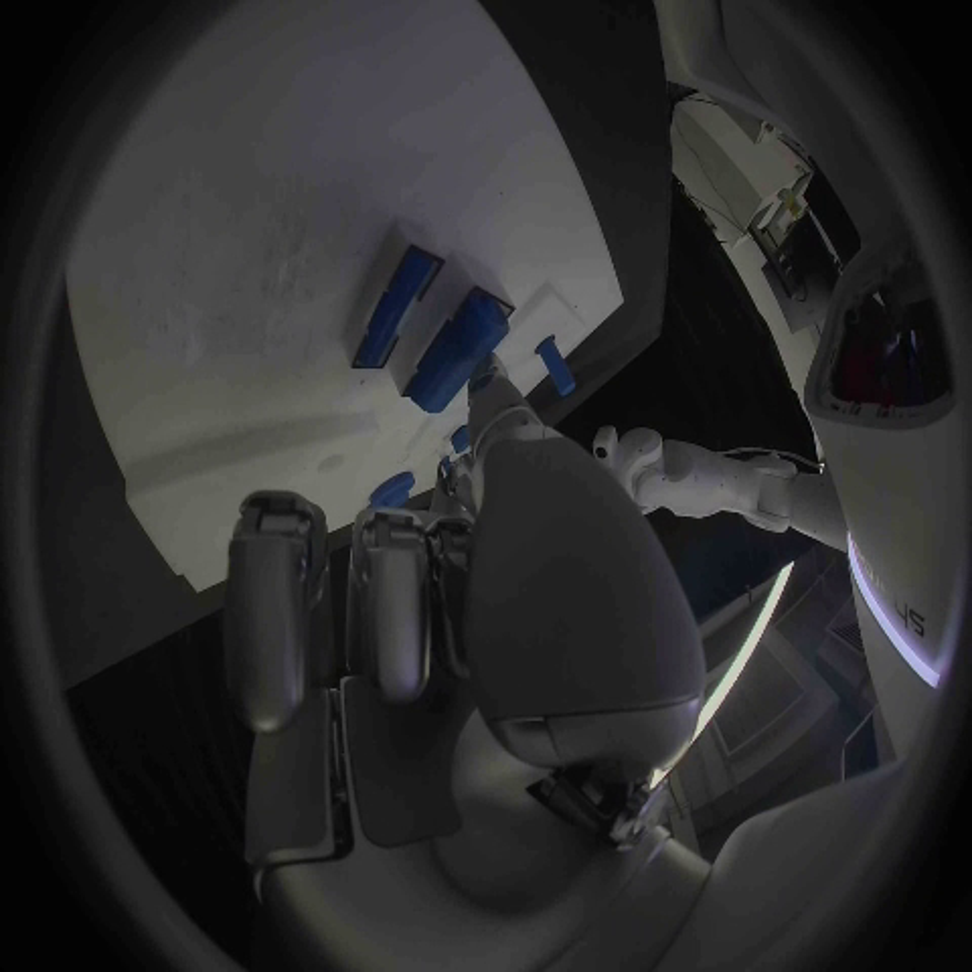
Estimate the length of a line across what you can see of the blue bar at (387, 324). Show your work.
Physical size ≈ 5.0 cm
Edge pixels: (364, 367), (426, 253)
Apparent size = sqrt((426 - 364)^2 + (367 - 253)^2) = 130 px
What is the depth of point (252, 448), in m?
0.109
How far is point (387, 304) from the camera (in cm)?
9.5
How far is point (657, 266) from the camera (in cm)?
22.7
